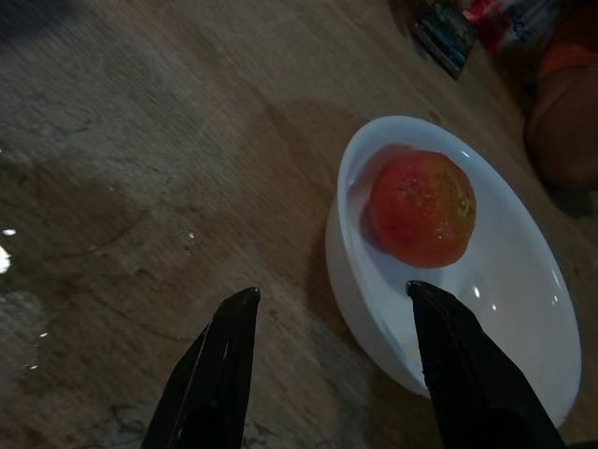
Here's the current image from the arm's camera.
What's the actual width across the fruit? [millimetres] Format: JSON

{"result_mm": 53}

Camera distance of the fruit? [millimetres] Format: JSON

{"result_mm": 180}

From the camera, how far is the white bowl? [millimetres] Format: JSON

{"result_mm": 220}

